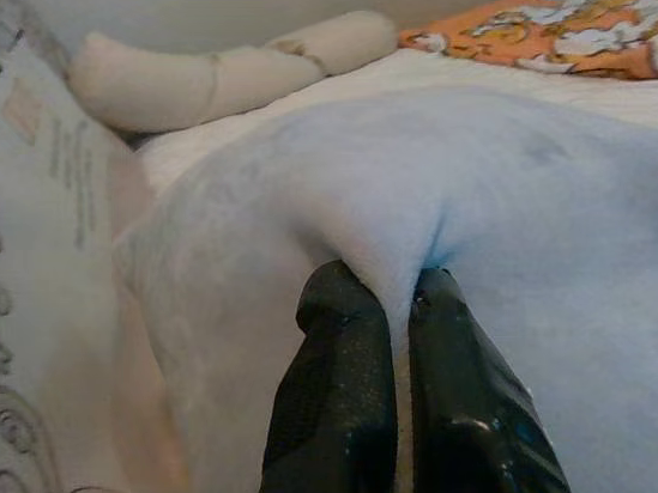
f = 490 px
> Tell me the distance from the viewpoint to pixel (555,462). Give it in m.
Close to 0.061 meters.
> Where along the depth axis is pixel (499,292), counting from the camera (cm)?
Pixel (499,292) sits about 10.8 centimeters away.
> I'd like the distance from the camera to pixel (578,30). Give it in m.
It's roughly 1.064 meters from the lens.
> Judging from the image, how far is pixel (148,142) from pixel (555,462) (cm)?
Around 108.4 centimeters.
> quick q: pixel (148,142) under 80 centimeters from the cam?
No
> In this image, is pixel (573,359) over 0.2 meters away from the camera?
No
